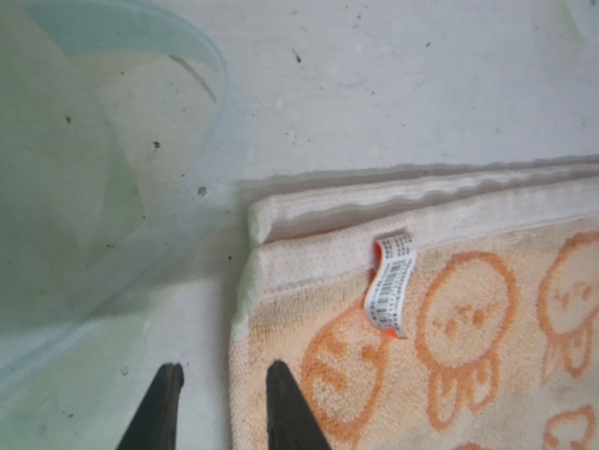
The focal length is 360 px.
Estimate depth: the spot at 115,362.
a: 50.0 cm
b: 10.9 cm
c: 23.3 cm
b
The spot at 115,362 and the spot at 517,443: distance?
a: 63.3 cm
b: 34.9 cm
c: 19.3 cm
c
The spot at 436,411 is how far from the camera?
a: 75.3 cm
b: 29.0 cm
c: 18.0 cm
d: 46.7 cm
c
